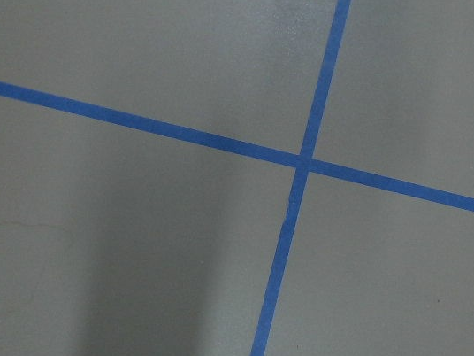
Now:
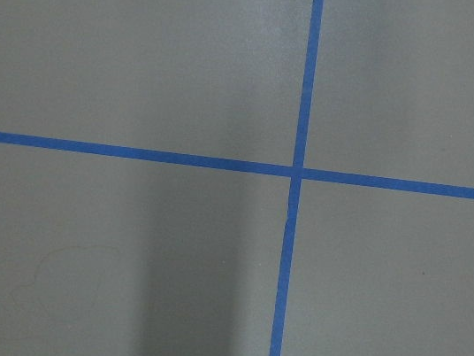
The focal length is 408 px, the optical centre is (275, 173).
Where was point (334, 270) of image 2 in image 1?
[334, 285]
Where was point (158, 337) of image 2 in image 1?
[109, 347]
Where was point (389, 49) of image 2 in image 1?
[429, 29]
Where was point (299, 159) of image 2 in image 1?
[308, 148]
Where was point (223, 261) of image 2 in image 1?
[201, 261]
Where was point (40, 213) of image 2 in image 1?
out of view
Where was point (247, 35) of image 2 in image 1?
out of view
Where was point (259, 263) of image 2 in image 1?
[245, 268]
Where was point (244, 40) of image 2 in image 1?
out of view
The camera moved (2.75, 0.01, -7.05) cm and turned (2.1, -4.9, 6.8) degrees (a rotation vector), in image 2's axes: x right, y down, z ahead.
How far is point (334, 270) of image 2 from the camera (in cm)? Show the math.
In image 1: (334, 285)
Lens distortion: small
Corrected for the turn = (334, 285) rotated by (-2.1, 4.9, -6.8) degrees = (385, 293)
Disparity in x = 385 - 334 = 51 px
Pixels from centre = 385 - 275 = 110 px
Depth = (focal length · move right - pixels from centre · move ahead) / disparity = (408 · 2.75 - 110 · (-7.05)) / 51 = (1122 - (-775.5)) / 51 = 1897.5 / 51 = 37.2 cm
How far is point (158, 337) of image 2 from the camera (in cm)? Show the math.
In image 1: (109, 347)
Lens distortion: small
Corrected for the turn = (109, 347) rotated by (-2.1, 4.9, -6.8) degrees = (168, 376)
Disparity in y = 376 - 337 = 39 px
Pixels from centre = 376 - 173 = 203 px
Depth = (focal length · move down - pixels from centre · move ahead) / disparity = (408 · 0.01 - 203 · (-7.05)) / 39 = (4.08 - (-1431.15)) / 39 = 1435.23 / 39 = 36.8 cm
